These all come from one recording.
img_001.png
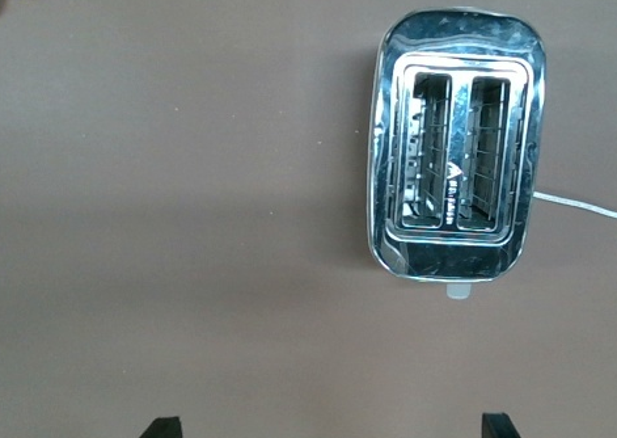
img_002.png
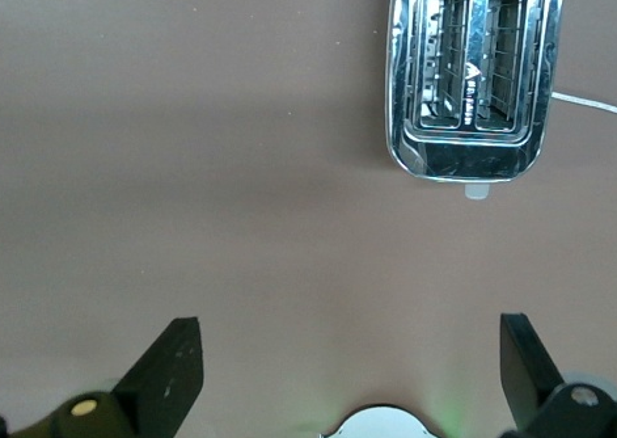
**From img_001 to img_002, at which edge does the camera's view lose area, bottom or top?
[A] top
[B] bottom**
A

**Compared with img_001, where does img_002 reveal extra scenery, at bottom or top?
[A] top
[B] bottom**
B

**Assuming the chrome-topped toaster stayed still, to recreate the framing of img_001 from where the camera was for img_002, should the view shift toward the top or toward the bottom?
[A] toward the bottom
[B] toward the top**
B

